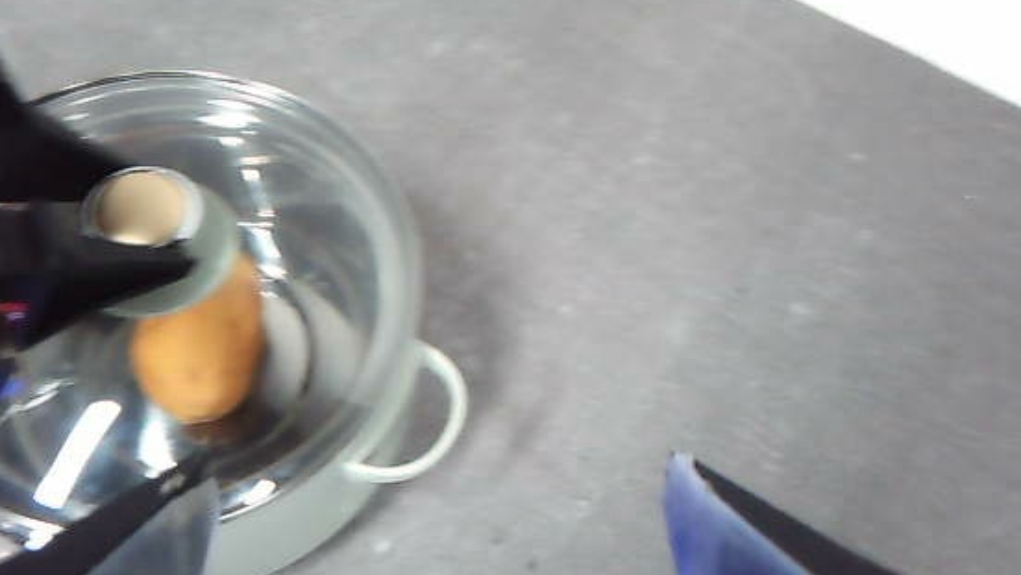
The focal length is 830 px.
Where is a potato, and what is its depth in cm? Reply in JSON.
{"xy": [193, 355], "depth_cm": 41.1}
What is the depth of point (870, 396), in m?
0.54
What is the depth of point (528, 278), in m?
0.57
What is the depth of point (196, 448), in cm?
46.3
